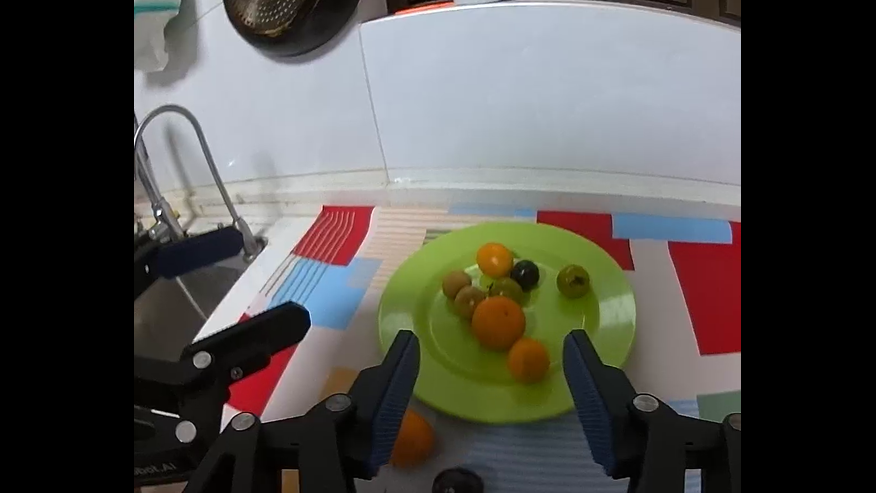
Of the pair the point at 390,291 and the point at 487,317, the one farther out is the point at 390,291.
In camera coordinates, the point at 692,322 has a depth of 9.1 inches.
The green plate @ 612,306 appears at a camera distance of 9.8 inches.
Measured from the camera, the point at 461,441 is 8.0 inches away.
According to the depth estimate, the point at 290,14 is 10.9 inches from the camera.
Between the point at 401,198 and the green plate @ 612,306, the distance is 10.9 inches.
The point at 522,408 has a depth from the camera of 7.9 inches.
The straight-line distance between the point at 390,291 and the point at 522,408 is 6.2 inches.
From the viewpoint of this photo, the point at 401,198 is 16.6 inches away.
